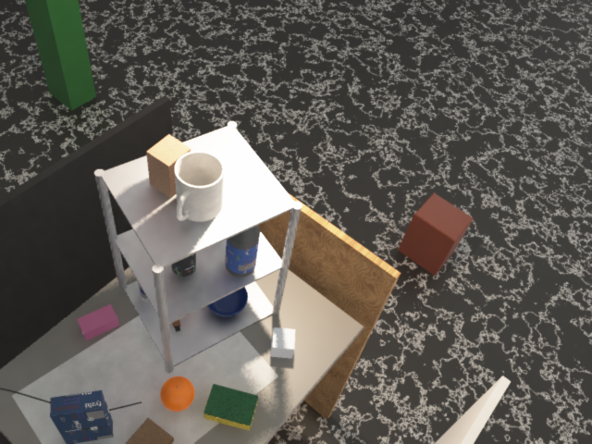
- How far does the camera sit from the block at pixel [98, 322]? In m, please. Digits only.
= 1.41
- The sponge at pixel [230, 407] — depth? In m, please. Digits only.
= 1.33
- In this image, is pixel [284, 183] over 2 m away from the camera? Return a boolean.
= true
- nearer the camera? the box at pixel [165, 164] or pixel [290, 411]
= box at pixel [165, 164]
- I'm wondering how far the box at pixel [165, 164] is from the sponge at pixel [230, 407]. In m, please. Digits only.
= 0.58
- What's the as-the-crow-flies distance from the block at pixel [98, 322] to pixel [216, 412]? In m, please. Digits only.
= 0.36
